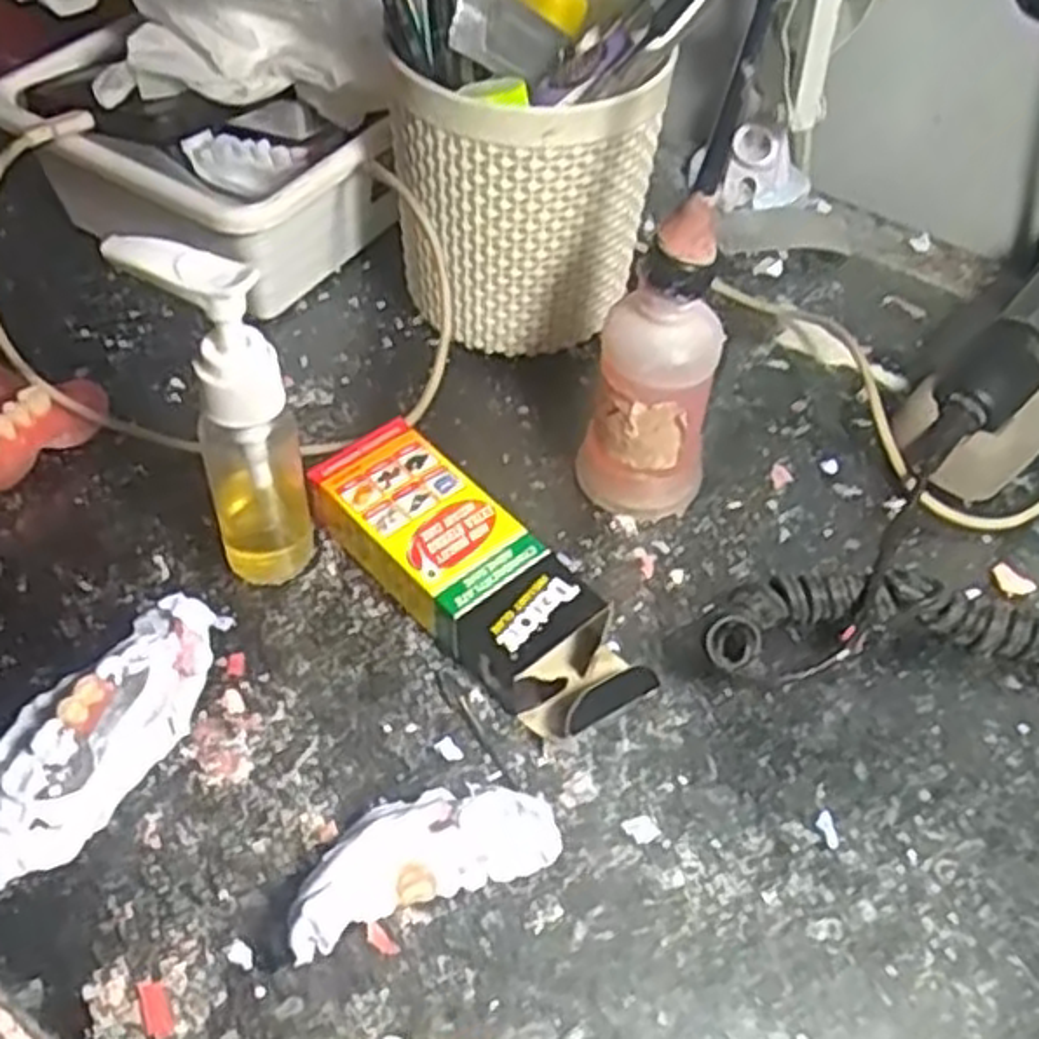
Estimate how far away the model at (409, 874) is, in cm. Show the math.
Edge pixels: (287, 946), (547, 802)
Physical size ≈ 7.7 cm
Apparent size = √((547 − 287)² + (946 − 802)²) = 297 px
Focal length ≈ 1060 px
Distance from the camera = focal length × physical size / apparent size = 1060 × 7.7 / 297 = 27.5 cm
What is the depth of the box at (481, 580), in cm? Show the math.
Edge pixels: (337, 452), (616, 712)
Physical size ≈ 12.0 cm
Apparent size = √((616 − 337)² + (712 − 452)²) = 381 px
Distance from the camera = focal length × physical size / apparent size = 1060 × 12.0 / 381 = 33.4 cm
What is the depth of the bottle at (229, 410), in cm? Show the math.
Edge pixels: (153, 237), (292, 580)
Physical size ≈ 10.7 cm
Apparent size = √((292 − 153)² + (580 − 237)²) = 370 px
Distance from the camera = focal length × physical size / apparent size = 1060 × 10.7 / 370 = 30.7 cm
